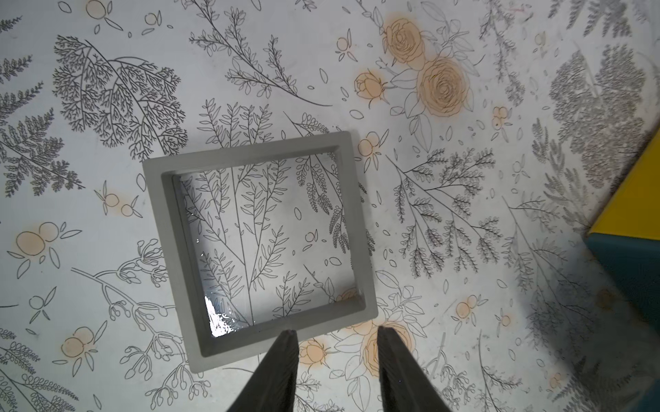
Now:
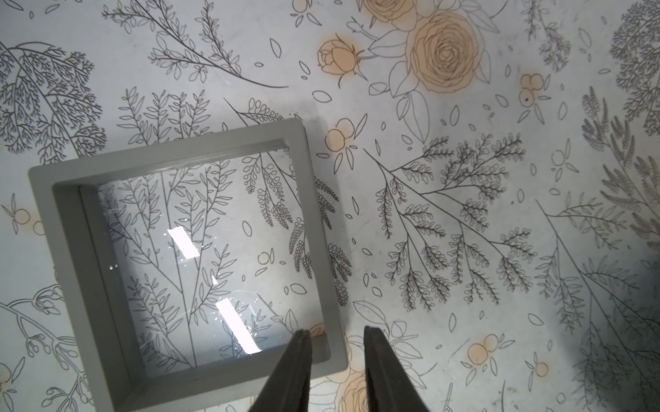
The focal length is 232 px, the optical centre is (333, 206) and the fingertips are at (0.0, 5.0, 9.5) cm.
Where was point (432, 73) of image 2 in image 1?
[434, 102]
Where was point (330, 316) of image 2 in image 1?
[364, 280]
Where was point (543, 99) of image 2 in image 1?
[507, 124]
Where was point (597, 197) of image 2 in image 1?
[541, 195]
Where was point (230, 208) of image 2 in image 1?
[285, 197]
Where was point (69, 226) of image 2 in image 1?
[167, 207]
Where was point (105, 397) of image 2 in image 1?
[196, 346]
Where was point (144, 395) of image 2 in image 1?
[217, 346]
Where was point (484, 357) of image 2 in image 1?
[467, 312]
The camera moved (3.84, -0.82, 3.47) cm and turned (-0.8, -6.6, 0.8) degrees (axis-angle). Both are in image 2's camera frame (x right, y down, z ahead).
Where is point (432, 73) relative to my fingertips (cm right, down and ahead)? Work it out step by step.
Match in image 1: (434, 102)
Lens distortion: small
With the camera's turn undone = (434, 102) rotated by (0.8, 6.6, -0.8) degrees = (467, 90)
Disparity in x = 467 - 432 = 35 px
Pixels from centre = 467 - 333 = 134 px
Depth = (focal length × move right - pixels from centre × move ahead) / disparity = (232 × 3.84 - 134 × 3.47) / 35 = (890.88 - 464.98) / 35 = 425.9 / 35 = 12.2 cm
Right of the camera ≈ 5.2 cm
Down from the camera ≈ -6.6 cm
Offset = (right, down, depth) - fingertips = (5.2, -6.6, 12.2) - (0.0, 5.0, 9.5) = (5.2, -11.6, 2.7) cm
Between the fingers? no
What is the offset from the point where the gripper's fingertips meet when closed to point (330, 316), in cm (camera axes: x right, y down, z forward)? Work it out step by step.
Match in image 1: (364, 280)
Lens distortion: small
With the camera's turn undone = (364, 280) rotated by (0.8, 6.6, -0.8) degrees = (393, 277)
Disparity in x = 393 - 330 = 63 px
Pixels from centre = 393 - 333 = 60 px
Depth = (focal length × move right - pixels from centre × move ahead) / disparity = (232 × 3.84 - 60 × 3.47) / 63 = (890.88 - 208.2) / 63 = 682.68 / 63 = 10.8 cm
Right of the camera ≈ -0.1 cm
Down from the camera ≈ 4.8 cm
Offset = (right, down, depth) - fingertips = (-0.1, 4.8, 10.8) - (0.0, 5.0, 9.5) = (-0.1, -0.2, 1.3) cm
Between the fingers? maybe
